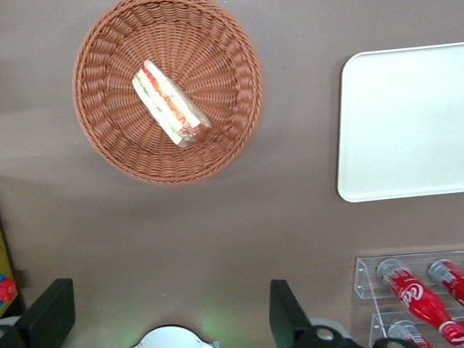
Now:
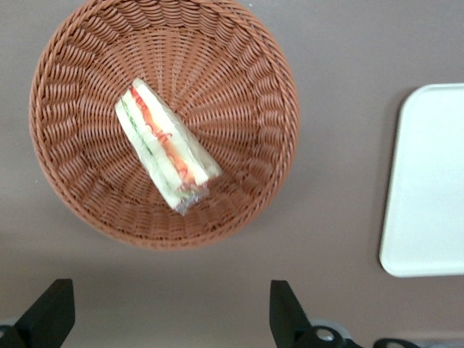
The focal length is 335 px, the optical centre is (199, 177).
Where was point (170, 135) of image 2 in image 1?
[172, 96]
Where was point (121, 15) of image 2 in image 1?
[134, 15]
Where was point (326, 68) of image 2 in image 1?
[284, 44]
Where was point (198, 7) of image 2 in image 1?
[187, 6]
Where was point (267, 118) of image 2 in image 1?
[242, 84]
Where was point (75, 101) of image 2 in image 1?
[102, 79]
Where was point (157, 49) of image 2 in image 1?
[160, 38]
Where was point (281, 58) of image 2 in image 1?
[247, 39]
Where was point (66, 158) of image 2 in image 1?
[99, 122]
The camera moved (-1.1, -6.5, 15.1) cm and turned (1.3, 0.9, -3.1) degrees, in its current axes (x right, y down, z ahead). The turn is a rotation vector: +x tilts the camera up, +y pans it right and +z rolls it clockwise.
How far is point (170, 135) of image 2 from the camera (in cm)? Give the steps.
In image 1: (172, 96)
Lens distortion: small
Without the rotation = (172, 96) rotated by (-1.3, -0.9, 3.1) degrees = (171, 102)
Disparity in y = 102 - 135 = -33 px
Pixels from centre = 102 - 177 = -75 px
Depth = (focal length × move down - pixels from centre × move ahead) / disparity = (335 × (-6.5) - (-75) × 15.1) / (-33) = (-2177.5 - (-1132.5)) / (-33) = -1045 / (-33) = 31.7 cm
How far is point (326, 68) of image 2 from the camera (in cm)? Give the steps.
In image 1: (284, 44)
Lens distortion: small
Without the rotation = (284, 44) rotated by (-1.3, -0.9, 3.1) degrees = (284, 58)
Disparity in x = 284 - 326 = -42 px
Pixels from centre = 284 - 199 = 85 px
Depth = (focal length × move right - pixels from centre × move ahead) / disparity = (335 × (-1.1) - 85 × 15.1) / (-42) = (-368.5 - 1283.5) / (-42) = -1652 / (-42) = 39.3 cm
